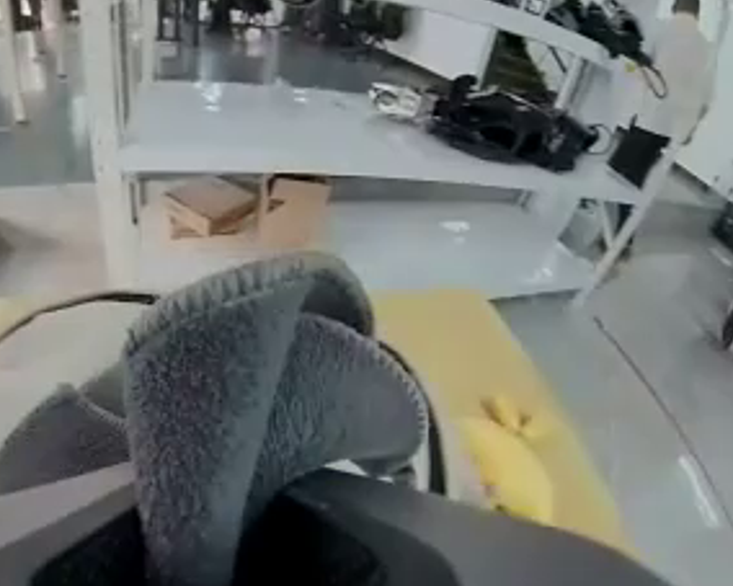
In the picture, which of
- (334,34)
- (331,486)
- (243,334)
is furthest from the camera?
(334,34)

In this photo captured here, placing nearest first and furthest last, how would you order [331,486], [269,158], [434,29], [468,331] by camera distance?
[331,486] → [468,331] → [269,158] → [434,29]

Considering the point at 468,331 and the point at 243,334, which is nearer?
the point at 243,334

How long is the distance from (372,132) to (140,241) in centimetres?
82.0

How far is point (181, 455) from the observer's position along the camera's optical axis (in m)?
0.062

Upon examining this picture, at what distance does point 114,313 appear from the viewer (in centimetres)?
21.0

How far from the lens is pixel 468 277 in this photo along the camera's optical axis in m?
1.553

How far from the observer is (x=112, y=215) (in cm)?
69.9

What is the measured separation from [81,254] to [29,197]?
0.308 metres

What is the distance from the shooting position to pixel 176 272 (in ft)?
3.575

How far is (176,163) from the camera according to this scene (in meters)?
0.701

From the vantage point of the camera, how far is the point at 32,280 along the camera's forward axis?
3.495ft

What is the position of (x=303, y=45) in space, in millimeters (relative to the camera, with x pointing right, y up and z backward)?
(-613, 3135, -4426)

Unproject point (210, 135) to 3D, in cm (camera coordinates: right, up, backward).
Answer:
(-33.1, 35.7, -78.1)

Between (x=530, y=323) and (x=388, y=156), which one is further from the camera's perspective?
(x=530, y=323)

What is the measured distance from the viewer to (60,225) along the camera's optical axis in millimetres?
1180

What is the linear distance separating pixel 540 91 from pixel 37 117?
4986 millimetres

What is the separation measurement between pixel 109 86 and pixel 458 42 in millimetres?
4011

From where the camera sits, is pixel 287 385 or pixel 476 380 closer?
pixel 287 385

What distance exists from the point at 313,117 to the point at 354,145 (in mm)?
193

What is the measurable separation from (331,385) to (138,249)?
125.9 cm

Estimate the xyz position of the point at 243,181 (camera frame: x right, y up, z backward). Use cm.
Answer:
(-43.0, 40.9, -134.2)

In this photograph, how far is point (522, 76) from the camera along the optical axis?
4098 millimetres
